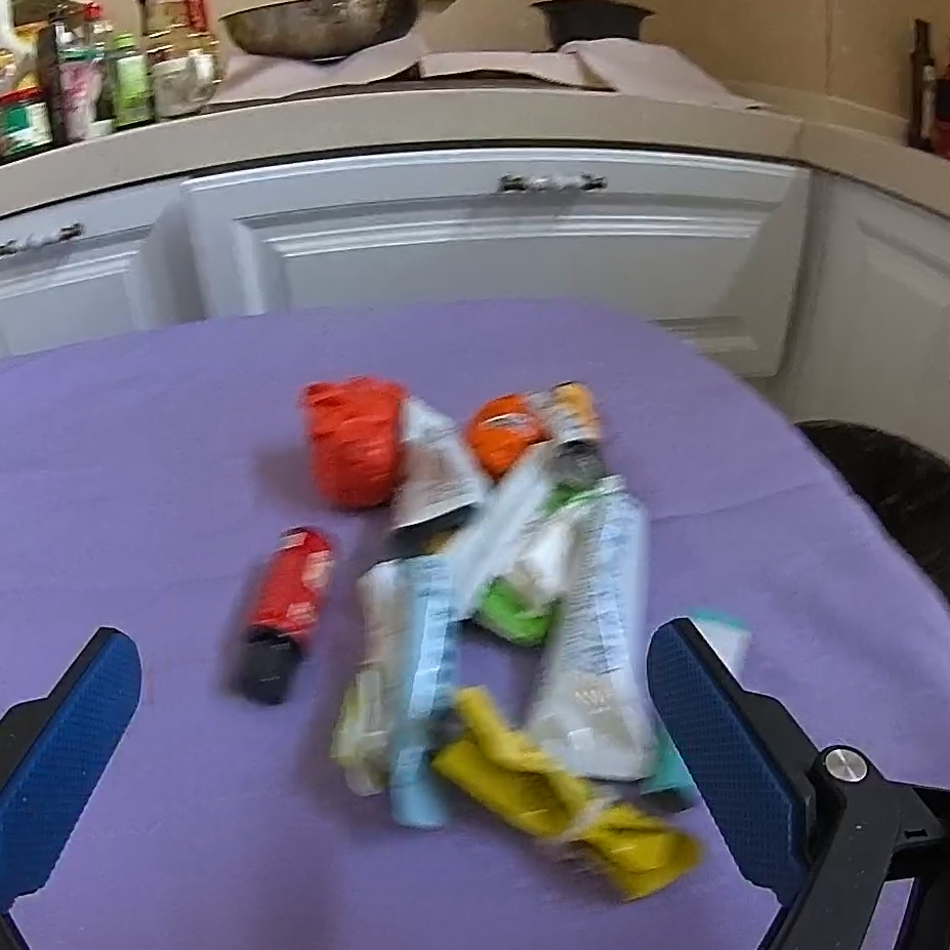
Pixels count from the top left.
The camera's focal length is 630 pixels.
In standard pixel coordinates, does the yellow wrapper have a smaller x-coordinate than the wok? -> no
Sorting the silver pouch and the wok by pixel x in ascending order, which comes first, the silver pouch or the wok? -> the wok
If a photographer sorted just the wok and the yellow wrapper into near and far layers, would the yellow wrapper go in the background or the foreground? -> the foreground
